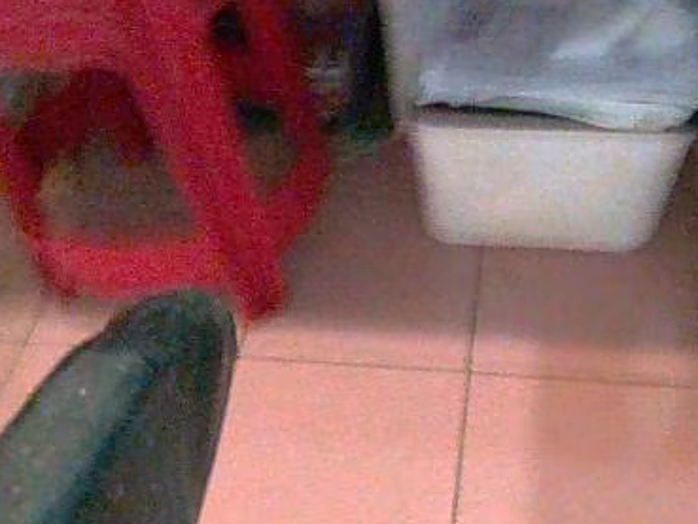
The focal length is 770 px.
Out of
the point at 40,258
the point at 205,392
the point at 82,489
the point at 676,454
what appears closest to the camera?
the point at 82,489

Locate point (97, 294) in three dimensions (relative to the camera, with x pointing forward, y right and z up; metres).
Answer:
(1.075, -0.336, -0.045)

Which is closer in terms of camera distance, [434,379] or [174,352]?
[174,352]

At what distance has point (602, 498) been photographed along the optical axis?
2.662ft

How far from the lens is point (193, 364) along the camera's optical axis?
8.4 centimetres

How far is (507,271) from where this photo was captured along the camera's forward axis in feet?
3.374

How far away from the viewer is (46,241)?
994 millimetres

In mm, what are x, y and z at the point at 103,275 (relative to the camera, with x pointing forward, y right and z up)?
(1012, -309, -18)

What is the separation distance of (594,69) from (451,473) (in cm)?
48.3

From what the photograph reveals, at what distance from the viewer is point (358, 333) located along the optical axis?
99.5 centimetres

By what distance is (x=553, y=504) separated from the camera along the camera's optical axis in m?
0.816

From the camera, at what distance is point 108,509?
0.065 meters

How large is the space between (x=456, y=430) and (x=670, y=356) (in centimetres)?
27.9

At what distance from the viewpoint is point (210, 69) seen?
82.7 cm

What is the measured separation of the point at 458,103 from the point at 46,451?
85.8 centimetres

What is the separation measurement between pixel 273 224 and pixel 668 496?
0.563 metres

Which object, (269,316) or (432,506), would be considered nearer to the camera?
(432,506)

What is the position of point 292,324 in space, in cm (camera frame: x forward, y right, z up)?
(101.9, -7.2, -8.2)

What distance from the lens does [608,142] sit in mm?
885

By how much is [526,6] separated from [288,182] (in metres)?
0.364

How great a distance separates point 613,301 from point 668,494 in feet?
0.869

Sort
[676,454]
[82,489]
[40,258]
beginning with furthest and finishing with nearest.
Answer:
[40,258]
[676,454]
[82,489]

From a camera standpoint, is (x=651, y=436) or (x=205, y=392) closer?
(x=205, y=392)
